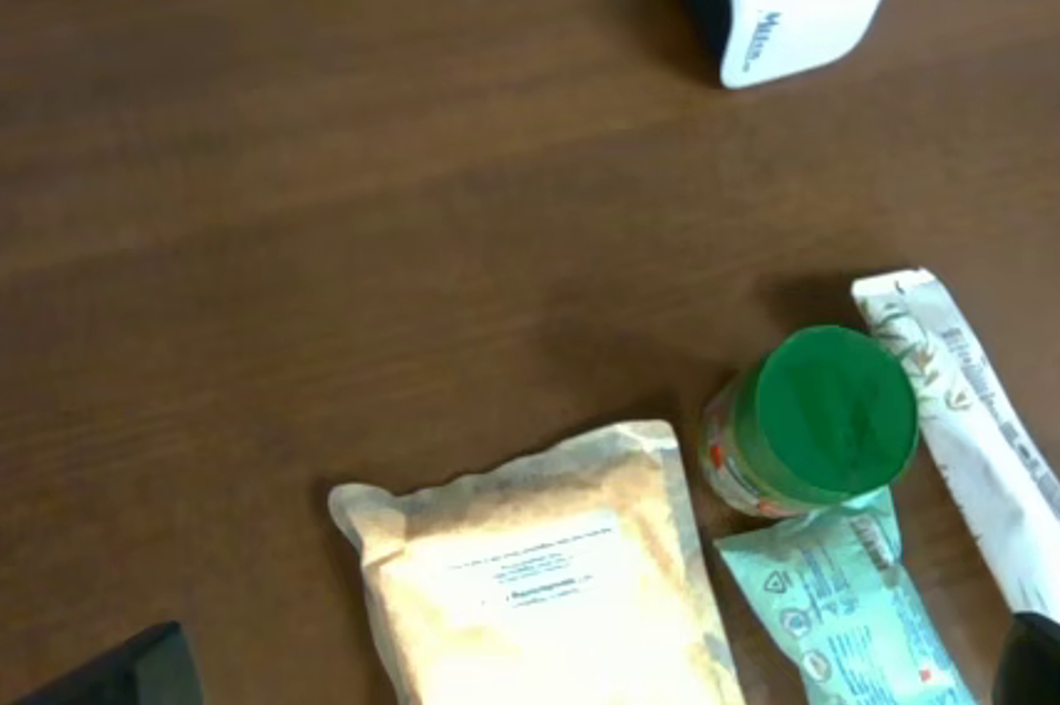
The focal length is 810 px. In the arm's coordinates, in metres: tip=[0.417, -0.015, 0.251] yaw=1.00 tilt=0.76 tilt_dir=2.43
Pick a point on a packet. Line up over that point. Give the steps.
Packet: at (542, 609)
Spot straight below the gripper: (519, 634)
Offset right in the image ~ 0.009 m
Offset up in the image ~ 0.010 m
Image right, in the arm's axes = (cos(yaw), sin(yaw)) = (cos(1.00), sin(1.00)) = (0.540, 0.841)
Image up, in the arm's axes = (-sin(yaw), cos(yaw)) = (-0.841, 0.540)
Move = offset right * image right + offset up * image up = 0.009 * (0.540, 0.841) + 0.010 * (-0.841, 0.540) = (-0.004, 0.013) m
Goal = tip + move = (0.417, -0.015) + (-0.004, 0.013) = (0.413, -0.002) m
Distance to move = sqrt((-0.004)**2 + 0.013**2) = 0.014 m
Already lined up (within 0.02 m)? 0.014 < 0.02, so yes
